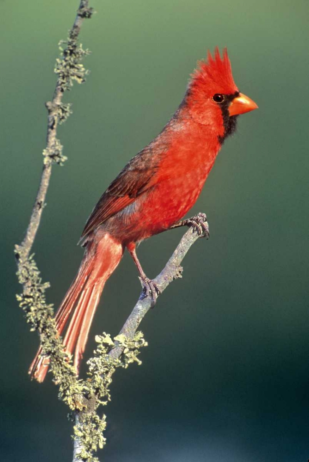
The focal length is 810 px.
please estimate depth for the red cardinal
47.8 cm
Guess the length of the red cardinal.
21.5 cm
